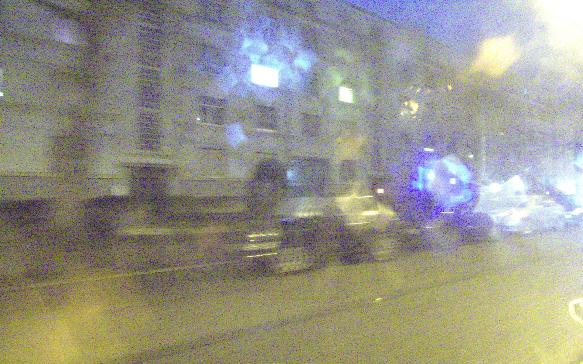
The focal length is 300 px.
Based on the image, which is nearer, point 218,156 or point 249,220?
point 249,220

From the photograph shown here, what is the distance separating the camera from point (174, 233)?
9.64 m

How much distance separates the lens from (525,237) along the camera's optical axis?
9.26m

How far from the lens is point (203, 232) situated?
1013 cm

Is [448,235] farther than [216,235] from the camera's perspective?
No

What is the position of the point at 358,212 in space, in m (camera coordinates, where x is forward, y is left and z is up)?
(6.24, -1.34, -0.57)

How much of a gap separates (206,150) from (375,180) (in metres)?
14.8

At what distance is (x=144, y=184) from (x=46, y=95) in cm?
581

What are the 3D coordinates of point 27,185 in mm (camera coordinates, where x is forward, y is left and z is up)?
(13554, 12081, -63)

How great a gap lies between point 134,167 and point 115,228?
327 inches

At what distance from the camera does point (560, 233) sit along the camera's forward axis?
33.4ft

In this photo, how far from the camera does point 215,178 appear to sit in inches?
710

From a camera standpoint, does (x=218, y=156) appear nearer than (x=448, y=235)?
No

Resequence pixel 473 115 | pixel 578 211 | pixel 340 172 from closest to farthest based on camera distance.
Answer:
pixel 578 211 → pixel 473 115 → pixel 340 172

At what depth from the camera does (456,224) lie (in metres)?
8.17

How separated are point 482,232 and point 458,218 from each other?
4.46ft

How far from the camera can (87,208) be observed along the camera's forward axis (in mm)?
8793

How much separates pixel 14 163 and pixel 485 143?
136 ft

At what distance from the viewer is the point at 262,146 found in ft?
64.5

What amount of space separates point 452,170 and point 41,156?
33.2 meters

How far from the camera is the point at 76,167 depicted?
785 centimetres

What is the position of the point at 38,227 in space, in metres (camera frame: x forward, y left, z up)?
(8.18, 6.99, -1.13)

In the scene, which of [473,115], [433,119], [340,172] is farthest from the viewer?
[433,119]
